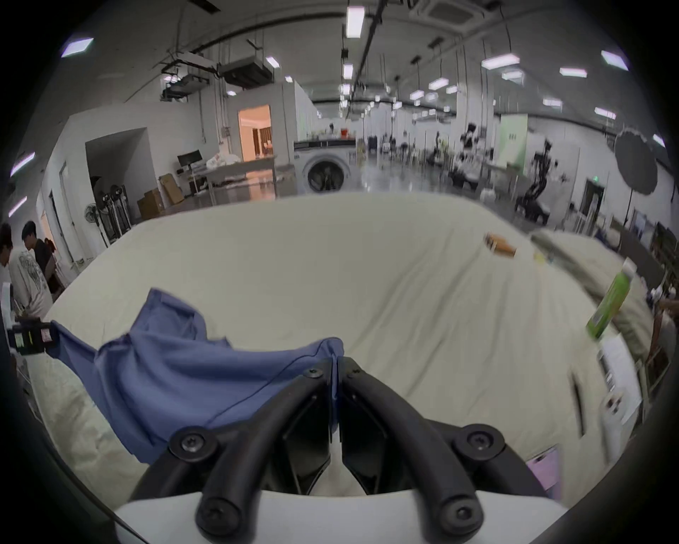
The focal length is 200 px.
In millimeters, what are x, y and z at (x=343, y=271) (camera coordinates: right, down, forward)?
(7, -2, 373)

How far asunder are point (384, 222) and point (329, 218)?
16.4 cm

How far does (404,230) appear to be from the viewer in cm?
51.0

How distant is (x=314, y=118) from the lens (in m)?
5.875

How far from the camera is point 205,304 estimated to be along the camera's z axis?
30.8cm

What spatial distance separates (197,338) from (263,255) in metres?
0.250

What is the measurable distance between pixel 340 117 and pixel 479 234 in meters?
7.631

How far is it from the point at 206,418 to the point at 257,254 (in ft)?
1.228

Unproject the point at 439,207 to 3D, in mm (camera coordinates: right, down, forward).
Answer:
(384, -250, 687)

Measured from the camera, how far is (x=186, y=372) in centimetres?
13.3

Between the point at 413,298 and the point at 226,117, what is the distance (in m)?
7.633

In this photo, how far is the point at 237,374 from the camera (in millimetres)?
141

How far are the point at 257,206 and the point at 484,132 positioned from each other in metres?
7.302

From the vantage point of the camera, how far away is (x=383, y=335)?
0.838ft

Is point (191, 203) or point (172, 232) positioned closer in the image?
point (172, 232)

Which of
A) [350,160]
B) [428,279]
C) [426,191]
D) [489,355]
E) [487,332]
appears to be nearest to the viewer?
[489,355]

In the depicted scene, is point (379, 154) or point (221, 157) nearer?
point (221, 157)

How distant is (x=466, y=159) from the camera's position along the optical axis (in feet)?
11.241

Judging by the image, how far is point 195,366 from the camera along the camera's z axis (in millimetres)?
135

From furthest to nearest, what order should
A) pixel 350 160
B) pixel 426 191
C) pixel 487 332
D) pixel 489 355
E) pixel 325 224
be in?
pixel 426 191 → pixel 350 160 → pixel 325 224 → pixel 487 332 → pixel 489 355

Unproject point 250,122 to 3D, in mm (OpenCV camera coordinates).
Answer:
(-2923, -4938, 4989)

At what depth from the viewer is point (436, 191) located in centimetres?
344.8

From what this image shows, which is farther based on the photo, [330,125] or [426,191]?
[330,125]
